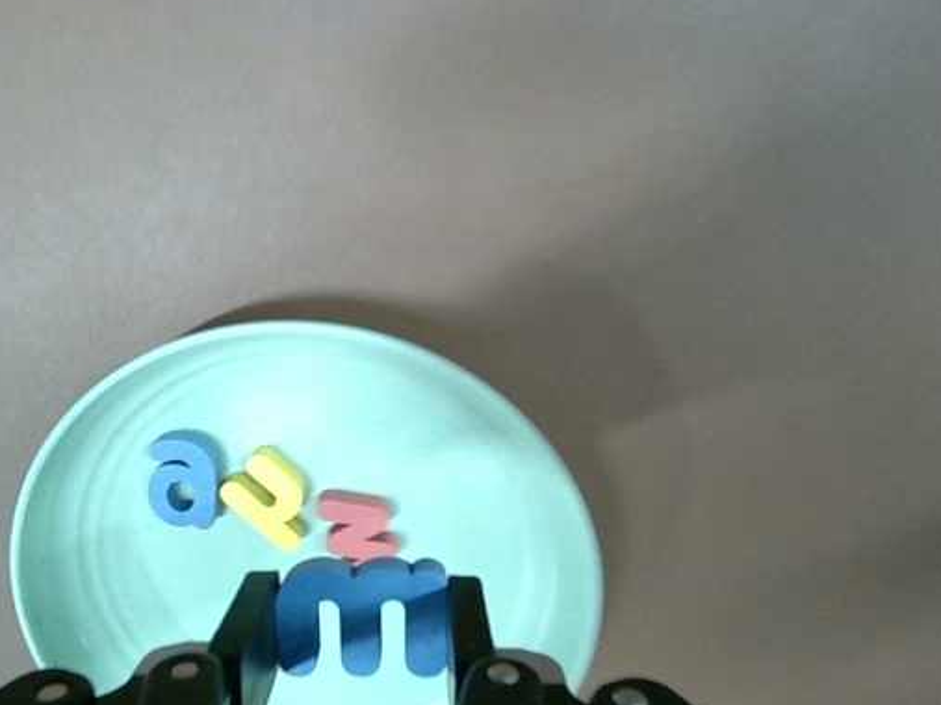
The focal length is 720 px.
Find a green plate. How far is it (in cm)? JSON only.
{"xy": [366, 410], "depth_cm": 24.0}
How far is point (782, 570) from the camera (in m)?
0.262
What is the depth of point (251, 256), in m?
0.233
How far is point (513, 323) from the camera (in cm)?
23.7
